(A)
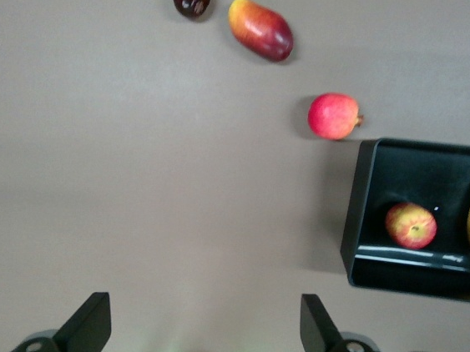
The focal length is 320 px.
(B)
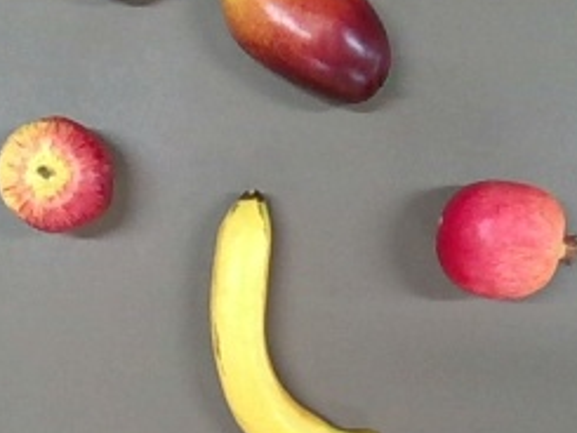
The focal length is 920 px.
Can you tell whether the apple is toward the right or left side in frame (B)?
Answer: left
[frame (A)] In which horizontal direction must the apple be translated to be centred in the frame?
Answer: left
